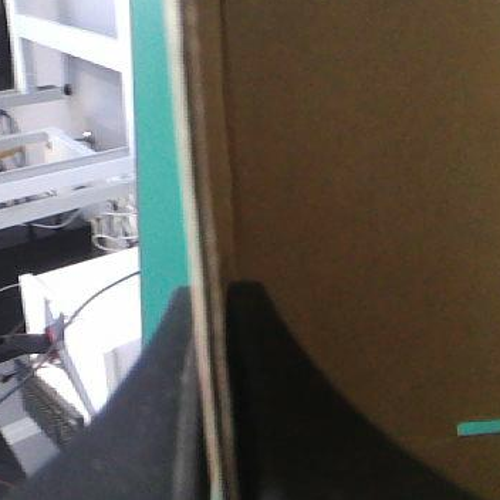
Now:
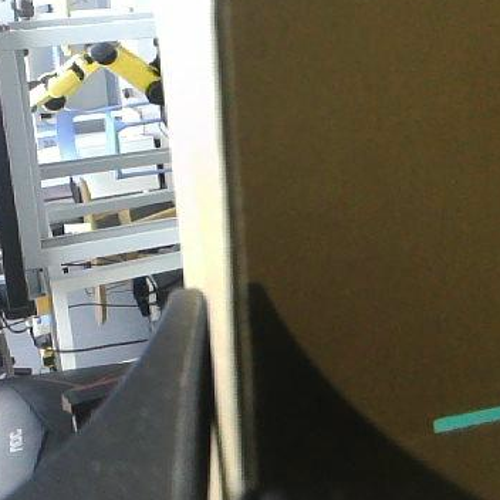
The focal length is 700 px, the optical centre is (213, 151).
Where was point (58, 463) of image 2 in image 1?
on the gripper
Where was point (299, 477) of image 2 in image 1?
on the gripper
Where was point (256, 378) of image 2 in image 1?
on the gripper
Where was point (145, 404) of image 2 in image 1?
on the gripper
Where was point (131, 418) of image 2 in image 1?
on the gripper
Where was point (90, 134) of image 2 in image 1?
out of view
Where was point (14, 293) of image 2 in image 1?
out of view
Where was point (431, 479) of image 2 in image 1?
on the gripper
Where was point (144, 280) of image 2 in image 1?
out of view
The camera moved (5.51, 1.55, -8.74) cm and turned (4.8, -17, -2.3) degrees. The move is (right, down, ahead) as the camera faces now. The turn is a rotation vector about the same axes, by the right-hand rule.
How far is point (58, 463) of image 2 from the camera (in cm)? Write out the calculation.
In image 1: it moves with the camera, so can't triangulate
Estimated depth ≈ 6.9 cm
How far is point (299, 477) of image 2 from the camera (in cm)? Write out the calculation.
In image 1: it moves with the camera, so can't triangulate
Estimated depth ≈ 6.5 cm
